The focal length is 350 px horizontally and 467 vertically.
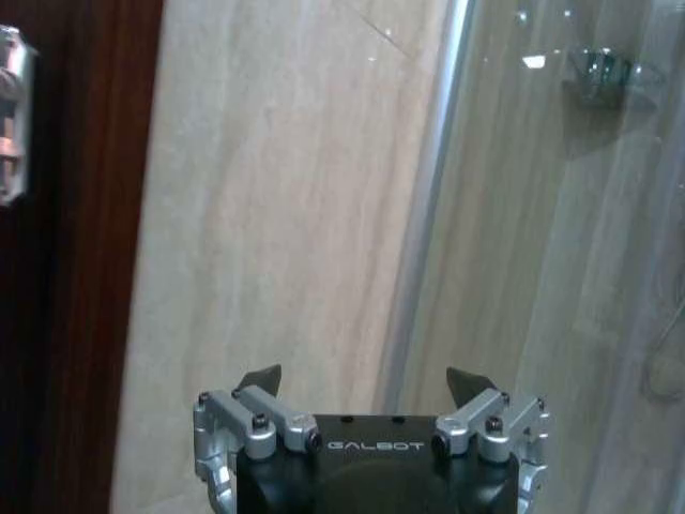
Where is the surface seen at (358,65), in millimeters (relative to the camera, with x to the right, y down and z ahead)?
(19, -251, 600)

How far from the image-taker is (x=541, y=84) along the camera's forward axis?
62.1 cm

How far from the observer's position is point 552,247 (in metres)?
0.588

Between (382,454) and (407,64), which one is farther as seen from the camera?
(407,64)

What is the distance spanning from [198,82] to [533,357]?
604 mm

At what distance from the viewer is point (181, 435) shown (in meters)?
0.515

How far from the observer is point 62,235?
0.403 meters

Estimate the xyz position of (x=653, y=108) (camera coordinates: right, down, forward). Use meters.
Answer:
(0.445, -0.166, 0.508)

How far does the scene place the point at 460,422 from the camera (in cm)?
13.4

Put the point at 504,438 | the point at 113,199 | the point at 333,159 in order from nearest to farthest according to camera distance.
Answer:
the point at 504,438, the point at 113,199, the point at 333,159

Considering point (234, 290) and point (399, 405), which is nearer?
point (234, 290)

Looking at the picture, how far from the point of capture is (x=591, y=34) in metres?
0.572

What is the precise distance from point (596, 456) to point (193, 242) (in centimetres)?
63.3

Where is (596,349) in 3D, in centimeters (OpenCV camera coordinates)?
(38.2, 10.2, 53.2)

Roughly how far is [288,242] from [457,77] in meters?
0.444

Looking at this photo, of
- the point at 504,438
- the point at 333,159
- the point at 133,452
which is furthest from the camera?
the point at 333,159

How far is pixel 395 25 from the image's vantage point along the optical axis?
637 millimetres

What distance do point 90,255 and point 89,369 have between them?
10.5cm

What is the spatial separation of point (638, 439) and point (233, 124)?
2.187ft

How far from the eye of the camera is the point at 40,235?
17.53 inches

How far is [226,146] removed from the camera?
0.481 meters

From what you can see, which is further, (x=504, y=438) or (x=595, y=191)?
(x=595, y=191)

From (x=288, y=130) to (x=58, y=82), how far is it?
0.286 meters
